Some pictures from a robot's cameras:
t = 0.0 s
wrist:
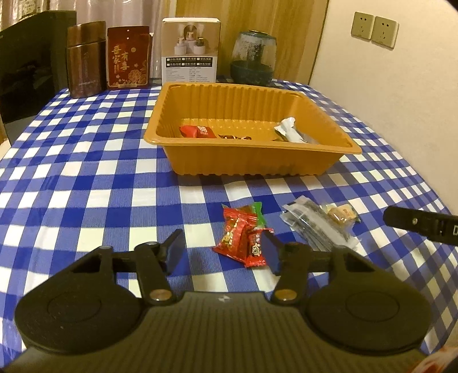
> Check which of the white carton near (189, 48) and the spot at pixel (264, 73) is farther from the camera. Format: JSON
{"estimate": "spot at pixel (264, 73)"}
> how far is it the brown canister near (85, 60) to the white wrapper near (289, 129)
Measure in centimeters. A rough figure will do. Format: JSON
{"estimate_cm": 48}
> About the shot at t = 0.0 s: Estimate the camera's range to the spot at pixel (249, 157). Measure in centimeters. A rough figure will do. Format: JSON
{"estimate_cm": 24}
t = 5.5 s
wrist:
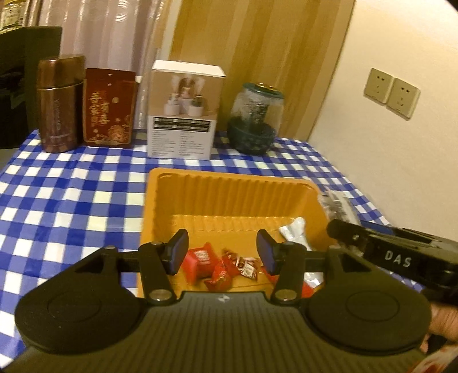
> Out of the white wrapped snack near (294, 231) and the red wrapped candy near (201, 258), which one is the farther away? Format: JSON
{"estimate": "white wrapped snack"}
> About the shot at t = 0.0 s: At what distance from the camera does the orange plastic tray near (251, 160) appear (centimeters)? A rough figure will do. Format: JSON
{"estimate_cm": 25}
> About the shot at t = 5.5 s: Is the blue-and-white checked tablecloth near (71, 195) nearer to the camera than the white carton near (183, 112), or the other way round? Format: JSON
{"estimate": "blue-and-white checked tablecloth"}
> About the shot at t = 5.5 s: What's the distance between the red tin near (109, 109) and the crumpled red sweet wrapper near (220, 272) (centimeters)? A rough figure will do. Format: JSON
{"estimate_cm": 35}
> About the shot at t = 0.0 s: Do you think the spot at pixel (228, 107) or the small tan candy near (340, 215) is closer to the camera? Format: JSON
{"estimate": "small tan candy near (340, 215)"}
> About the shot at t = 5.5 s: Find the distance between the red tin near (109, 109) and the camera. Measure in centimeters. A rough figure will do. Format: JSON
{"estimate_cm": 36}
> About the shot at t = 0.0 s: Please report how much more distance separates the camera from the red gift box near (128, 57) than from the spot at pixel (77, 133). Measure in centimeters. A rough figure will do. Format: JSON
{"estimate_cm": 11}
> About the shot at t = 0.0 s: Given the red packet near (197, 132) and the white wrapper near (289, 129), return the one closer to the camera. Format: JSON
{"estimate": "red packet"}
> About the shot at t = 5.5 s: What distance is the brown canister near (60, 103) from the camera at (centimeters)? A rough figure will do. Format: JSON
{"estimate_cm": 30}
